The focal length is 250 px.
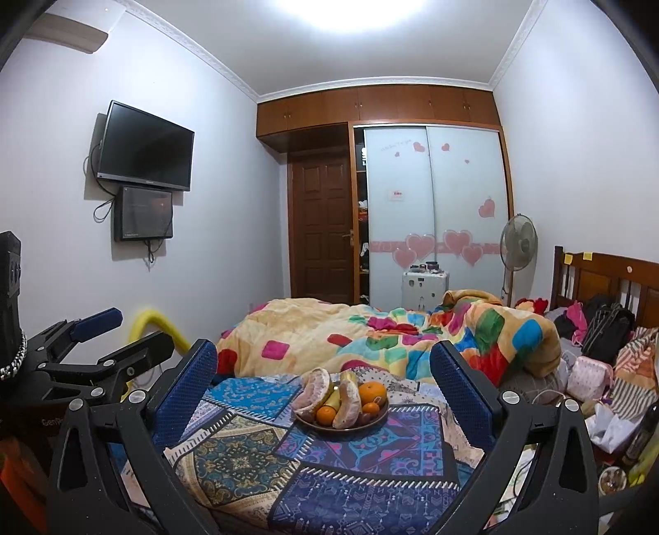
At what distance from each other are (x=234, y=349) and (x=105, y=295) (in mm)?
782

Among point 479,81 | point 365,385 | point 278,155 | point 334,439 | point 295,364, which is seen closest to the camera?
point 334,439

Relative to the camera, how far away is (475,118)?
1.79 meters

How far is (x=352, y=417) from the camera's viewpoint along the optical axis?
382 millimetres

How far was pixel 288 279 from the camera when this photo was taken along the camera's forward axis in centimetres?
319.5

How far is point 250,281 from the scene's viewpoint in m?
2.44

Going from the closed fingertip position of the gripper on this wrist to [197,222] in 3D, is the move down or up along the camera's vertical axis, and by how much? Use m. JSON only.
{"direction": "up", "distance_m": 0.403}

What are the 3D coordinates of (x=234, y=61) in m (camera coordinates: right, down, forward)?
(-0.780, -1.883, 1.586)

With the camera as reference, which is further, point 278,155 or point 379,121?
point 278,155

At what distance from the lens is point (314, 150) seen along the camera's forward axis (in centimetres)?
289.6

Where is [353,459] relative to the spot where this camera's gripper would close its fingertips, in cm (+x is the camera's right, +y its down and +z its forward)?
(4.8, 26.1, 19.4)

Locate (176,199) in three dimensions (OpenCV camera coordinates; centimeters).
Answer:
(-96.9, -48.6, 144.5)

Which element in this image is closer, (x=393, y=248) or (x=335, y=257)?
(x=393, y=248)

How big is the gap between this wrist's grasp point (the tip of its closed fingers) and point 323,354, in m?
0.72

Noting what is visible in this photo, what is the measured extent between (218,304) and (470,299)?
1769 millimetres

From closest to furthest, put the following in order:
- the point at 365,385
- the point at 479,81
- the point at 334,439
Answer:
the point at 334,439 → the point at 365,385 → the point at 479,81

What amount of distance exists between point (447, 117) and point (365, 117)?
2.656ft

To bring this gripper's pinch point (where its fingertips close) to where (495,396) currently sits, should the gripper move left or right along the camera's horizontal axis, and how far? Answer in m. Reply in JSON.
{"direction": "right", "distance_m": 0.061}

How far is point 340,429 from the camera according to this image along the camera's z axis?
37.5 cm

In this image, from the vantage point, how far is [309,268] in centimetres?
309.6

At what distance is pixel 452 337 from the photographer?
92.8 centimetres

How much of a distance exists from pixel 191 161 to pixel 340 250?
1.93m

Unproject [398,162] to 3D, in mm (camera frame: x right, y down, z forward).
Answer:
(705, -1017, 2125)

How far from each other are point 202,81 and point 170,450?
2.29m

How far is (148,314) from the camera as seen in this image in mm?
1193

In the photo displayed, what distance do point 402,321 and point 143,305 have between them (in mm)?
1424

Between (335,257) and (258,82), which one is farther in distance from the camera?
(335,257)
